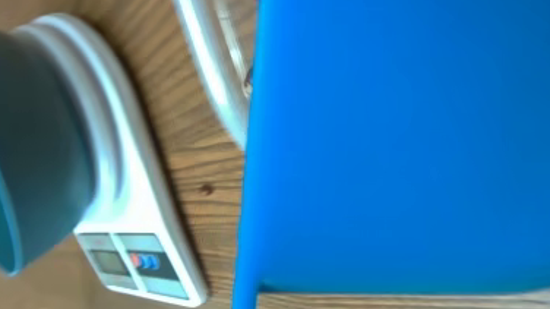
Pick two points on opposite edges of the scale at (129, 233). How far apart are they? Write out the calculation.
Real size ≈ 21.3 cm
Opposite edges: (49, 15), (155, 299)
Size in the image = √((155 - 49)² + (299 - 15)²) = 303 px
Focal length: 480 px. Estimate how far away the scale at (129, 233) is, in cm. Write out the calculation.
Depth = focal length × real size / size in the image = 480 × 21.3 / 303 = 33.7 cm
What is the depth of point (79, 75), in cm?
28.7
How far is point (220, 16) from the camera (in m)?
0.145
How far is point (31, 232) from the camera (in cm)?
27.6
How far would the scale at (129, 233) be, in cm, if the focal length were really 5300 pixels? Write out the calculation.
Depth = focal length × real size / size in the image = 5300 × 21.3 / 303 = 372.6 cm
